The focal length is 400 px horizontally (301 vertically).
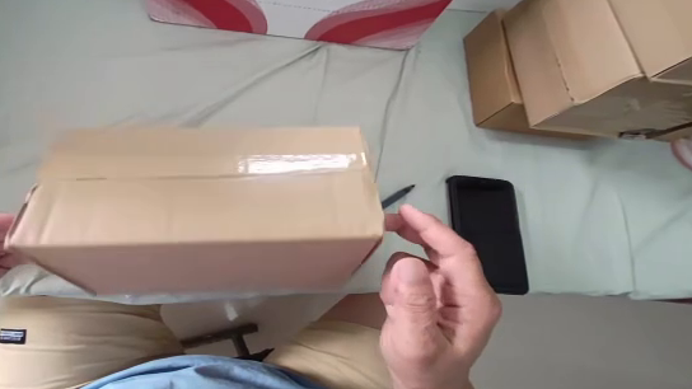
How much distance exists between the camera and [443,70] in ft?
1.84

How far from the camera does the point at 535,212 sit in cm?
51.3

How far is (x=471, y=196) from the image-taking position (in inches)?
18.93

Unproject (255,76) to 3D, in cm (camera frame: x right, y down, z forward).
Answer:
(-10.6, -18.0, 45.1)

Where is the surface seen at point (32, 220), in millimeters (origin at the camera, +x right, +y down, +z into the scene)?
(-171, 19, 192)

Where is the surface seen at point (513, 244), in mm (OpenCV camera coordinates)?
(173, 72, 475)

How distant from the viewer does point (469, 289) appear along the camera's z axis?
239mm

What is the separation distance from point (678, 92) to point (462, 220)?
225 millimetres

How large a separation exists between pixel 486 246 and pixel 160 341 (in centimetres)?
39.2

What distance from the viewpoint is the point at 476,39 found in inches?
22.31

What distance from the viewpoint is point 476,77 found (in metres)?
0.56

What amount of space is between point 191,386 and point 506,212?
396 mm

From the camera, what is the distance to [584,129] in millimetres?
489

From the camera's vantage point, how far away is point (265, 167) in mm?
243

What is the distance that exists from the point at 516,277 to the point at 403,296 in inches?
11.09

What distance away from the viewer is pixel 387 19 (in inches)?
19.36

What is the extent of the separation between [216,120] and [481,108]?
1.064 feet
